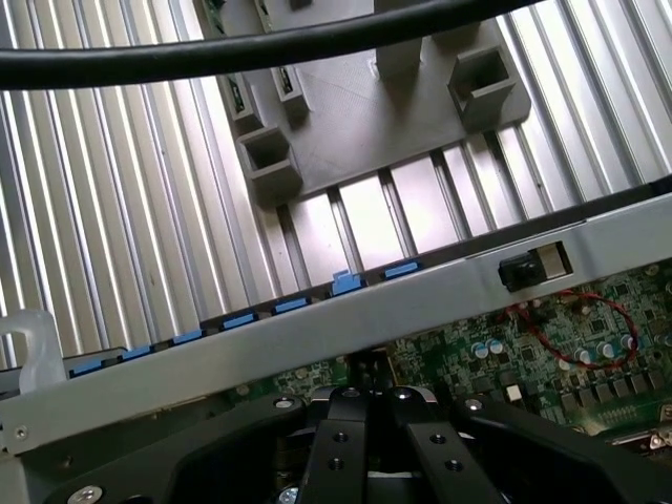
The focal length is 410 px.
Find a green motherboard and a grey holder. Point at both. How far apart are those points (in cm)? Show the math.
Green motherboard: pixel (488, 354), depth ≈ 25.8 cm
Grey holder: pixel (481, 83), depth ≈ 27.7 cm
Offset in the image plane ≈ 17.8 cm
Depth offset = 27.7 − 25.8 = 1.9 cm
Total distance = √(offset in the image plane² + depth offset²) = √(17.8² + 1.9²) = 17.9 cm
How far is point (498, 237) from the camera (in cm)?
26.8
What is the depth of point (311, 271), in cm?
29.6
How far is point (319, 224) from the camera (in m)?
0.30
